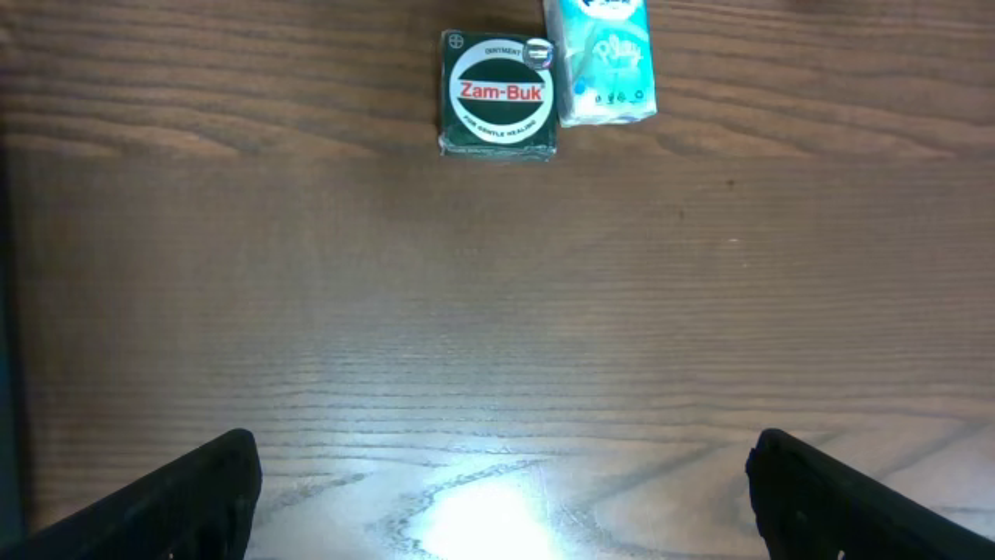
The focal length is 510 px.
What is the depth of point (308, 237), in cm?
28.3
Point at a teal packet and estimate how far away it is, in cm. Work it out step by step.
Position in the image: (599, 28)
Edges: (556, 64), (650, 55)
Apparent span = √((650 − 556)² + (64 − 55)²) = 94 px
Actual span ≈ 5.1 cm
Distance = focal length × actual span ÷ apparent span = 510 × 5.1 ÷ 94 = 27.7 cm
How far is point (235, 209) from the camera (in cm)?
27.8
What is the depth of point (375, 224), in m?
0.288
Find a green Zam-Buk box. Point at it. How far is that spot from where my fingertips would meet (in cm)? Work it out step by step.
Where the fingertips would meet: at (497, 460), depth ≈ 9.5 cm
Green Zam-Buk box: at (499, 101), depth ≈ 27.0 cm
Forward = object depth − fingertip depth = 27.0 − 9.5 = 17.5 cm
Right of the fingertips ≈ 0.0 cm
Down from the fingertips ≈ -13.0 cm
Straight-line distance = √(forward² + right² + down²) = √(17.5² + 0.0² + (-13.0)²) = 21.8 cm
